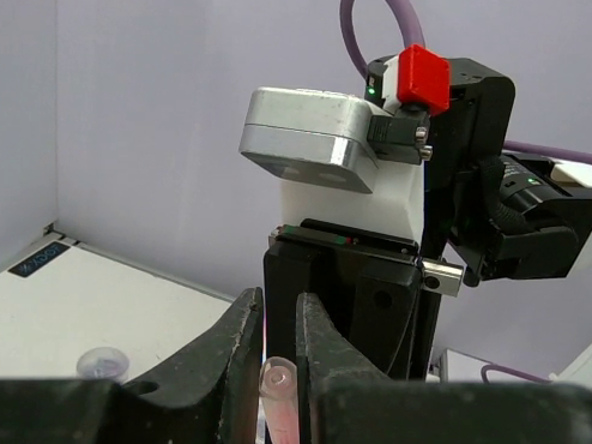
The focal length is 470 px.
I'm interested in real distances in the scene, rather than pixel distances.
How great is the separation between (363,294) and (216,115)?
609 millimetres

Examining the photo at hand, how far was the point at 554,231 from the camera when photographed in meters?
0.253

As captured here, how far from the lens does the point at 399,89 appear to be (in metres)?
0.150

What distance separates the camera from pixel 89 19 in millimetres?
721

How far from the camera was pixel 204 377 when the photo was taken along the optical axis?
80 mm

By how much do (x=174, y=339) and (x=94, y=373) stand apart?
122 mm

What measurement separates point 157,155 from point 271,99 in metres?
0.670

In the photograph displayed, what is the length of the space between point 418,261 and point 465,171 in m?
0.086

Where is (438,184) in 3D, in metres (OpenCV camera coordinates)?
(0.071, -0.019, 0.237)

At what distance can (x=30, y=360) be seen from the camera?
0.565 m

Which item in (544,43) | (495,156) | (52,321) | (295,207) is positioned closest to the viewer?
(295,207)

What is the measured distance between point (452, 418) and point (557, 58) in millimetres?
663

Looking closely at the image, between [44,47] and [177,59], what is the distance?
200 millimetres

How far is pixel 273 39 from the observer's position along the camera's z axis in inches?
26.15

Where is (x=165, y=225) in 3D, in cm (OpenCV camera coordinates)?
(-23.0, 0.6, 83.4)

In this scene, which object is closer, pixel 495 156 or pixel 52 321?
pixel 495 156

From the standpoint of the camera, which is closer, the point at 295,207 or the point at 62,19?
the point at 295,207

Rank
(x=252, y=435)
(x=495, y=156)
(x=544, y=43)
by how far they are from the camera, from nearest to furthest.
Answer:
(x=252, y=435), (x=495, y=156), (x=544, y=43)

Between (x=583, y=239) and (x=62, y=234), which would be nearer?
(x=583, y=239)

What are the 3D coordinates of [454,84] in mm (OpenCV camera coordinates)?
(69, -60, 208)

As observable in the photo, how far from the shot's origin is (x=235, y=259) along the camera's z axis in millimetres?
827

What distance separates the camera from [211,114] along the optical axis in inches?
28.85

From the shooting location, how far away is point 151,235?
853mm
